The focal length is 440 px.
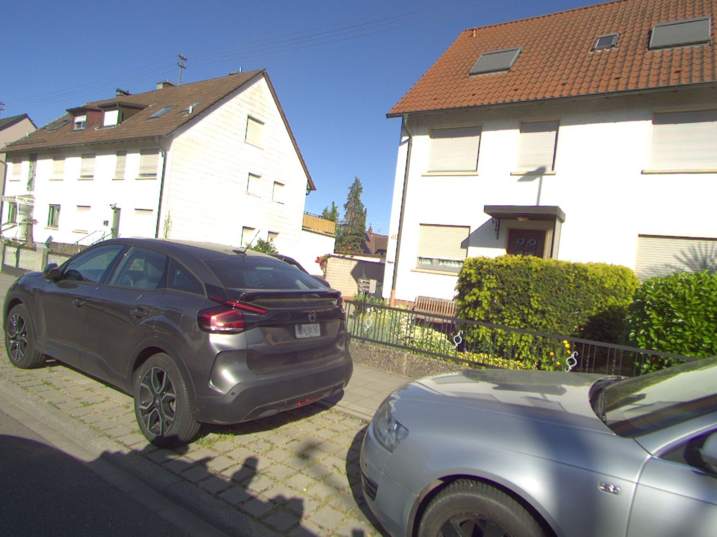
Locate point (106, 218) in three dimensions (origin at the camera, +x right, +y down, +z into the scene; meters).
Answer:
(-12.43, -2.38, 22.57)

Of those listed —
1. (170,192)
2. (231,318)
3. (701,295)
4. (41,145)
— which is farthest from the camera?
(41,145)

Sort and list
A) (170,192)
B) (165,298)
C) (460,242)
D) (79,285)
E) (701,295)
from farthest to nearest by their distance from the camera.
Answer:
(170,192), (460,242), (701,295), (79,285), (165,298)

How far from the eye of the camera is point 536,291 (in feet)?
21.0

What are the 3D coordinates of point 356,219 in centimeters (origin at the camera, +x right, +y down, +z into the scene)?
(-20, -506, 4777)

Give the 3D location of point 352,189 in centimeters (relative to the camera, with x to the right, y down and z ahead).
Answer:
(-64, -822, 4798)

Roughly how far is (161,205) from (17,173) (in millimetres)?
16126

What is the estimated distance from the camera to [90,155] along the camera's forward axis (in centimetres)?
2406

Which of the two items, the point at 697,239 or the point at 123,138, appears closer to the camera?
the point at 697,239

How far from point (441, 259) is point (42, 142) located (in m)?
27.0

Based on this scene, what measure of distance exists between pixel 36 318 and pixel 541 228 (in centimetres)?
1021

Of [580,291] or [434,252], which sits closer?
[580,291]

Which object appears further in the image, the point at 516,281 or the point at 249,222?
the point at 249,222

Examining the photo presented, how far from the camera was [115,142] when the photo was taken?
21298 millimetres

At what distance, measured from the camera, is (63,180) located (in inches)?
1000

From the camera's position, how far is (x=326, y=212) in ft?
176

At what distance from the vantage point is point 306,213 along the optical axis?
27365 millimetres

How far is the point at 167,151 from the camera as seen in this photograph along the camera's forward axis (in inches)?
785

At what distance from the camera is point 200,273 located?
353cm

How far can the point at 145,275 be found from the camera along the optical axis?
3842 mm

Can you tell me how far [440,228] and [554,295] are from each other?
254 inches

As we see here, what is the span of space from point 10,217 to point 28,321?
31.5m

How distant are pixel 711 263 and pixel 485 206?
5.16 metres
